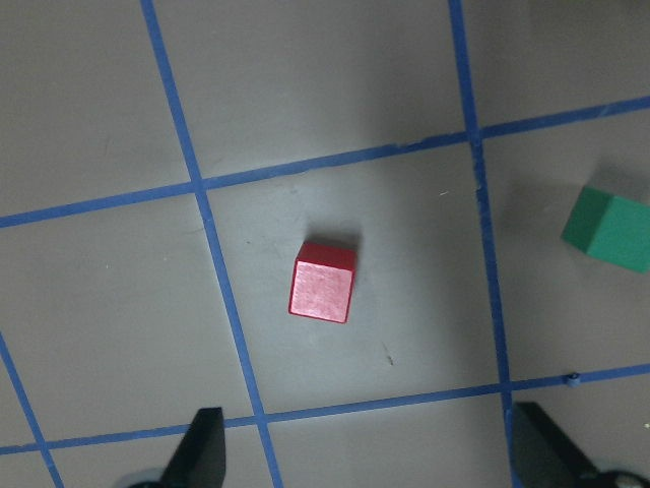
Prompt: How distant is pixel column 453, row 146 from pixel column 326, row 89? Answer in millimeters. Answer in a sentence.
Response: The distance from pixel column 326, row 89 to pixel column 453, row 146 is 114 mm.

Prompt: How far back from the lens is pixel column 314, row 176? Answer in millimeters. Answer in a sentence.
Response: The photo places pixel column 314, row 176 at a depth of 403 mm.

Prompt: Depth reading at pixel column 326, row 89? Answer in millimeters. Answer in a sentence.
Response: The camera is separated from pixel column 326, row 89 by 383 mm.

